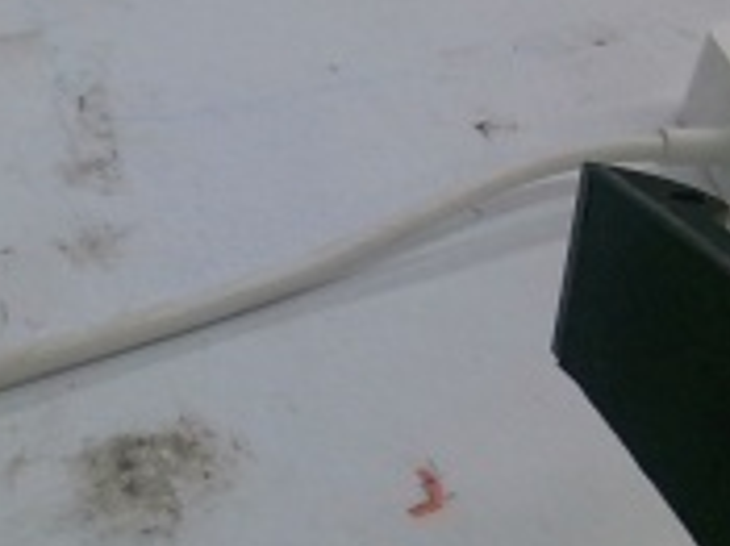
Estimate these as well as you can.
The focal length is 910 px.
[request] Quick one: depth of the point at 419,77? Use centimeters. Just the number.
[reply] 31.1
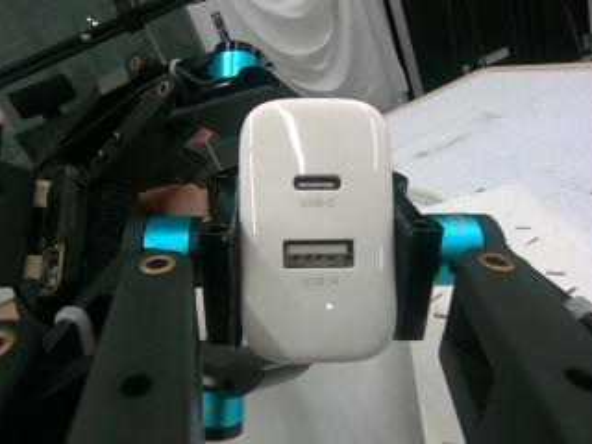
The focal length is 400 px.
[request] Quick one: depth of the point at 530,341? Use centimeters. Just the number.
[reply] 6.0
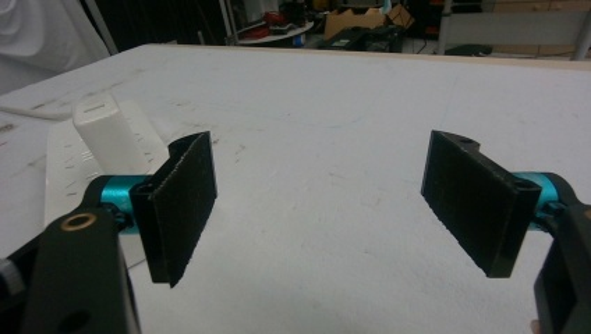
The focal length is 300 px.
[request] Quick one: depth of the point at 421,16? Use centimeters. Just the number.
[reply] 249.3
